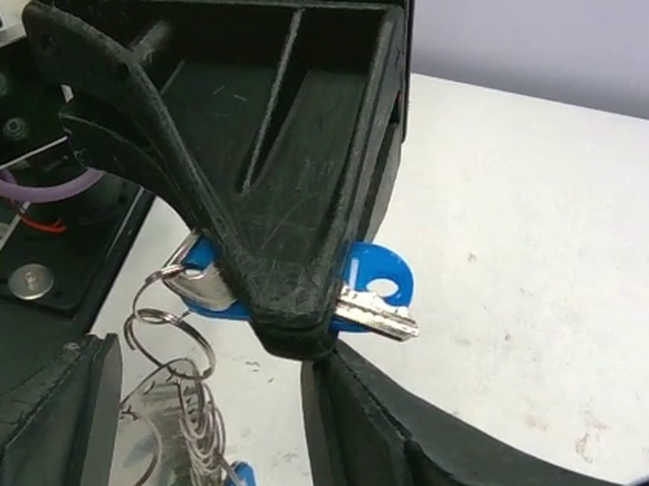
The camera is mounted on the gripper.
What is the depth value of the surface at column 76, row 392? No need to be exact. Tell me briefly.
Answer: 4 inches from the camera.
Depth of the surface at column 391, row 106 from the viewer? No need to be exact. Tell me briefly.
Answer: Somewhere near 6 inches.
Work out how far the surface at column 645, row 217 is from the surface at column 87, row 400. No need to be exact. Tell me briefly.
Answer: Roughly 22 inches in a straight line.
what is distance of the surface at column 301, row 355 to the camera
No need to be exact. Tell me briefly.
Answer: The surface at column 301, row 355 sits about 5 inches away.
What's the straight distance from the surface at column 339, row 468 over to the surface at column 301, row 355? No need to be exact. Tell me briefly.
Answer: 1 inch or so.
